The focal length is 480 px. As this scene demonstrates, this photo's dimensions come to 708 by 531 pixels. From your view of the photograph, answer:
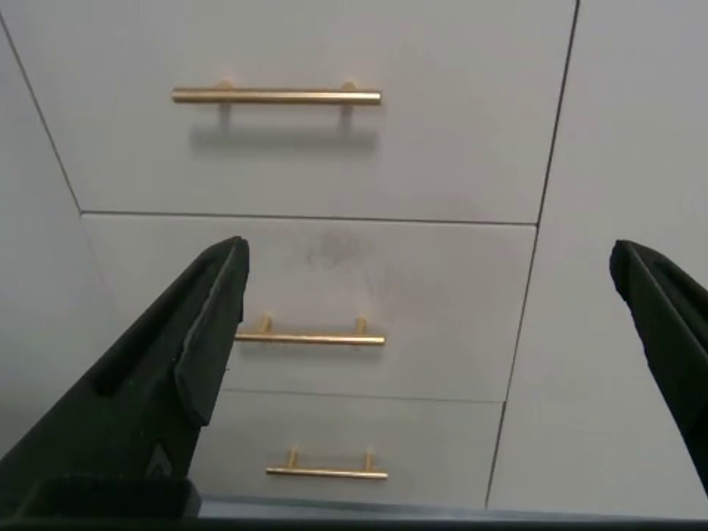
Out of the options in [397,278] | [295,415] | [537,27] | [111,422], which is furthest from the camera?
[295,415]

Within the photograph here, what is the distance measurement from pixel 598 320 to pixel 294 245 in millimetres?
325

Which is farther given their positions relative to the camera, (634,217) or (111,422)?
(634,217)

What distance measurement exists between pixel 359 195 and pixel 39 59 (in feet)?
0.86

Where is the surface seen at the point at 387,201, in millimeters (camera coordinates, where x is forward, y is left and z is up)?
(429, -30, 57)

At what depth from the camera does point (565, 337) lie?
1.659ft

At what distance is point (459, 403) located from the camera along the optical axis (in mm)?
579

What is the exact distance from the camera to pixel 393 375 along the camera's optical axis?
1.836 feet

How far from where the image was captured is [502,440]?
62.0cm

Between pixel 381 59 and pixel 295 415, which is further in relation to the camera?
pixel 295 415

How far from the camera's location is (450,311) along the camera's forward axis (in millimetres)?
497

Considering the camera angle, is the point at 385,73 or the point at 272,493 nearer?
the point at 385,73

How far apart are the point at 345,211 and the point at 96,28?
22.9cm

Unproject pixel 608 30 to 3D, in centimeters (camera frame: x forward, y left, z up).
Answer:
(33.4, -18.6, 17.2)

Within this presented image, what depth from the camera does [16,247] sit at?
49.4 centimetres

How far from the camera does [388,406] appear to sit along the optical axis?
0.59m

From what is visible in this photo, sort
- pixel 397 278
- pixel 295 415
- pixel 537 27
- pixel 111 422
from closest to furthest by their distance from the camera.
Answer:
pixel 111 422 → pixel 537 27 → pixel 397 278 → pixel 295 415

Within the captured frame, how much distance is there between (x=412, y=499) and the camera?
728 mm

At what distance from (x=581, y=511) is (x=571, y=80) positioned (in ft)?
2.11

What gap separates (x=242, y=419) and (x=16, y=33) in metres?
0.46

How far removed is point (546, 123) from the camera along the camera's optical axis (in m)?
0.38

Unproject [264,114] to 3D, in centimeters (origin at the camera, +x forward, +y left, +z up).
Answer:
(39.0, 7.0, 12.0)

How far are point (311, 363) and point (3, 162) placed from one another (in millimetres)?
343
